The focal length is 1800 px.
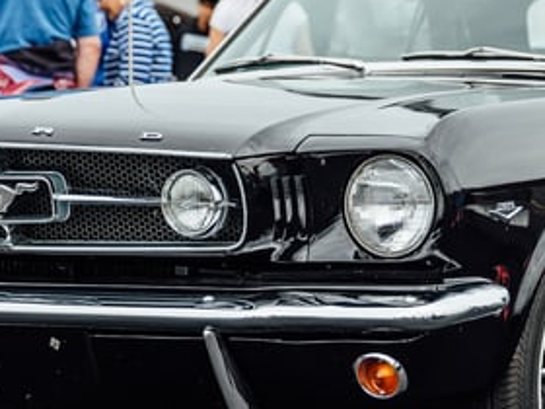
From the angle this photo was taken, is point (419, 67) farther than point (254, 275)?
Yes

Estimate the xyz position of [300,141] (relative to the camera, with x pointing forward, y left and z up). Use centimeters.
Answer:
(371, -6, 13)

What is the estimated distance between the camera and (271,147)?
3710 mm

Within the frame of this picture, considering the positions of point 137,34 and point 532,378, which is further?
point 137,34

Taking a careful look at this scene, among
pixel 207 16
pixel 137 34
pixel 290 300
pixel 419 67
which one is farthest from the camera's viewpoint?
pixel 207 16

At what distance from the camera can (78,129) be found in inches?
153

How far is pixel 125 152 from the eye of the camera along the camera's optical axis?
3805mm

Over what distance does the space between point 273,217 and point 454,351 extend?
461 millimetres

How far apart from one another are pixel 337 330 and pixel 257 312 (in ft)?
0.54

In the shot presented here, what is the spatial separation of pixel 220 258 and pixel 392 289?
365 mm

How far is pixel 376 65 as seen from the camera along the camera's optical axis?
4944 millimetres

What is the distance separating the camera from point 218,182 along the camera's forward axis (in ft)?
12.3

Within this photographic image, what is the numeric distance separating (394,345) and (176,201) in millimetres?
566

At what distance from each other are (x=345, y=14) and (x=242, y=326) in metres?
1.93

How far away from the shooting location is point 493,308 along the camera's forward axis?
367 centimetres

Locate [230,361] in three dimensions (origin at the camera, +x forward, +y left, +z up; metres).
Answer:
(3.66, 0.08, -0.32)

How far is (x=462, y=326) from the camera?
3.61m

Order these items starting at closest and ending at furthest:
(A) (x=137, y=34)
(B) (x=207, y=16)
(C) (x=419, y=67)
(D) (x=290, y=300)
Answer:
(D) (x=290, y=300), (C) (x=419, y=67), (A) (x=137, y=34), (B) (x=207, y=16)

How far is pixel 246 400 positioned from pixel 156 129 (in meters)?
0.61

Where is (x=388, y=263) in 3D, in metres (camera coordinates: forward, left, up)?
(3.66, -0.24, -0.12)

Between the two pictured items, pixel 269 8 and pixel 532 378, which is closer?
pixel 532 378

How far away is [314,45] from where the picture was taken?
5.26 m

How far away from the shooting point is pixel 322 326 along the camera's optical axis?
11.7 feet
